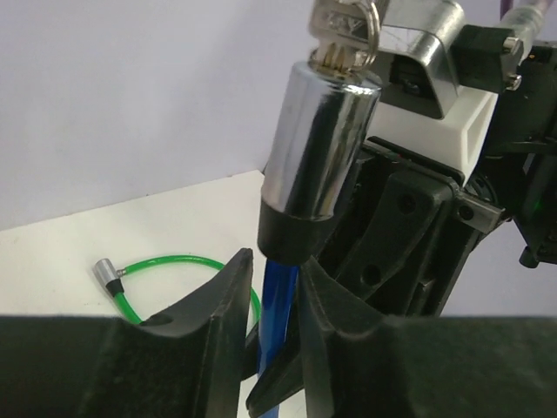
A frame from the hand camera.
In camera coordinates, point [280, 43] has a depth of 25.3 inches.
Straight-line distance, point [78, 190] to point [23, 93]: 7.1 inches.
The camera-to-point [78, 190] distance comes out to 21.1 inches.
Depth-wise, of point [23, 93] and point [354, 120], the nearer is point [354, 120].
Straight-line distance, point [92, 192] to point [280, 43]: 17.2 inches.
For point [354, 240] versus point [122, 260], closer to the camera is point [354, 240].
